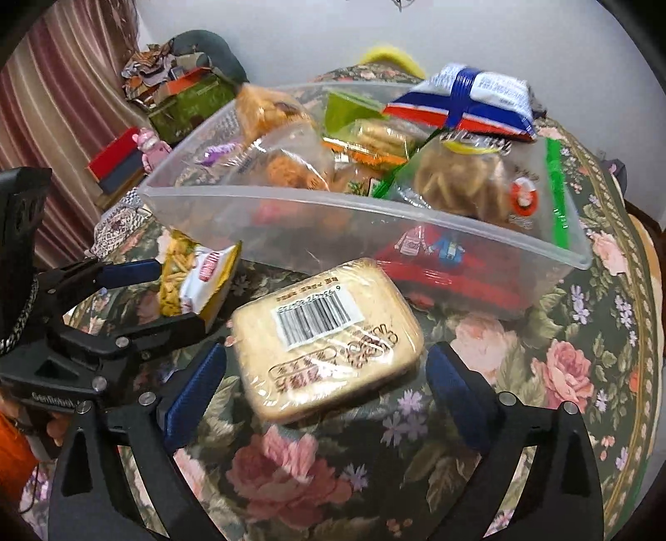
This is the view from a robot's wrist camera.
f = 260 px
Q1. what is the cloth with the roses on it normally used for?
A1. it's used to cover and protect a table and make it look nice.

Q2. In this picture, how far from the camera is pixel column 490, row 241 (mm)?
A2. approx. 69 mm

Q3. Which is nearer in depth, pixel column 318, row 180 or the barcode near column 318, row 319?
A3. the barcode near column 318, row 319

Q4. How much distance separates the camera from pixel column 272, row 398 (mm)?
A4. approx. 78 mm

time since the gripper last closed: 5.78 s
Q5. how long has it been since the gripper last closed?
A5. 5.78 s

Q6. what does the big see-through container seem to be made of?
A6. clear plastic

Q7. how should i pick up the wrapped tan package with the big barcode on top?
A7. grip it gently by its sides so you don't crush what's inside.

